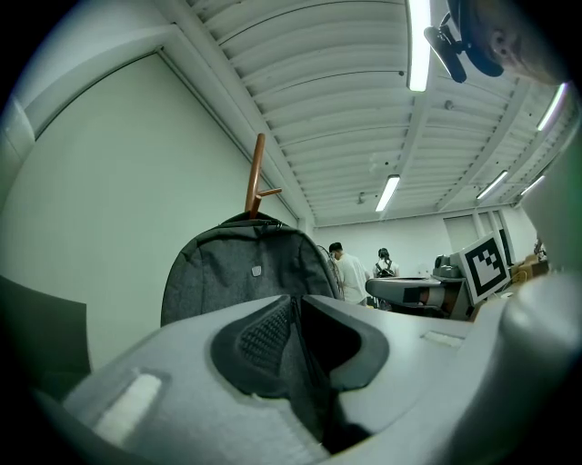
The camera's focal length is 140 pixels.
What's the as-the-crow-flies distance from the backpack near (245, 268) to the spot at (296, 138) in m? Number only. -> 1.96
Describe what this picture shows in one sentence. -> A wide-angle view from a gripper shows a dark grey backpack in front of a pale wall, with people and a black-and-white marker panel farther back in a room with a white ribbed ceiling.
What's the depth to the backpack near (245, 268) in m? Number only. -> 0.25
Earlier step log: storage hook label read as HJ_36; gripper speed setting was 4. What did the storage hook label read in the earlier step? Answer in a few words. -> It read HJ_36
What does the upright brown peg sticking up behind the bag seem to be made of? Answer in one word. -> Wood
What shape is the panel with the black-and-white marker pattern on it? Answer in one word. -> Square
